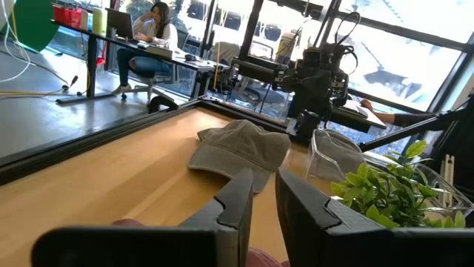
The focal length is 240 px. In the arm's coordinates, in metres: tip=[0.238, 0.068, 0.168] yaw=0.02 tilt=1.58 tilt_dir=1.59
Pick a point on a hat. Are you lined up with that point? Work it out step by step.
Hat: at (239, 147)
Where the gripper would land if lowered straight down: below the picture
Error right in the picture ≈ 0.028 m
Error up in the picture ≈ 0.346 m
Picture right, in the arm's axes = (cos(yaw), sin(yaw)) = (cos(0.02), sin(0.02)) = (1.000, 0.020)
Picture up, in the arm's axes = (-sin(yaw), cos(yaw)) = (-0.020, 1.000)
Move = error right × picture right + error up × picture up = 0.028 × (1.000, 0.020) + 0.346 × (-0.020, 1.000) = (0.021, 0.347) m
Target = tip + move = (0.238, 0.068) + (0.021, 0.347) = (0.259, 0.415) m
Length of the move = √(0.021² + 0.347²) = 0.348 m
Lined up (within 0.02 m)? 0.348 ≥ 0.02, so no
